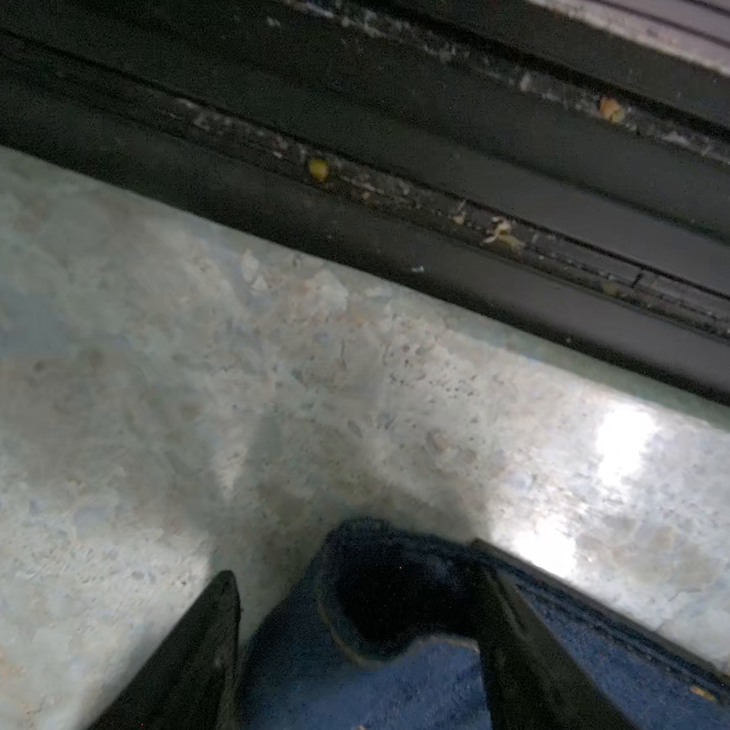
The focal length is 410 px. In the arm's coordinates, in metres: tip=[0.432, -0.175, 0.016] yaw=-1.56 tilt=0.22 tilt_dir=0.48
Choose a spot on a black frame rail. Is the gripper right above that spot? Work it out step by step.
Black frame rail: pixel (452, 190)
Spot straight below the gripper: (352, 572)
Error right in the picture ≈ 0.020 m
Error up in the picture ≈ 0.084 m
Picture right, in the arm's axes = (cos(yaw), sin(yaw)) = (cos(-1.56), sin(-1.56)) = (0.011, -1.000)
Picture up, in the arm's axes = (-sin(yaw), cos(yaw)) = (1.000, 0.011)
Move = error right · picture right + error up · picture up = 0.020 · (0.011, -1.000) + 0.084 · (1.000, 0.011) = (0.084, -0.019) m
New position = tip + move = (0.432, -0.175) + (0.084, -0.019) = (0.516, -0.194) m
Distance to move = √(0.084² + (-0.019)²) = 0.086 m
Lined up (within 0.02 m)? 0.086 ≥ 0.02, so no
